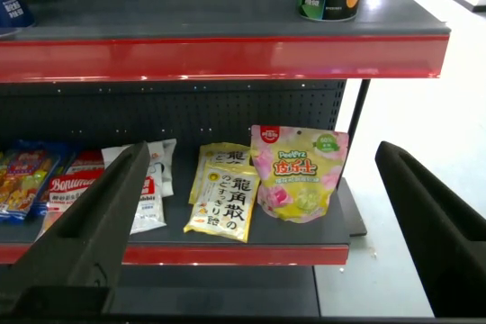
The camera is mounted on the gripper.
Does the yellow bag at (220, 219) fit in 300 mm of space side to side? Answer yes or no. Yes
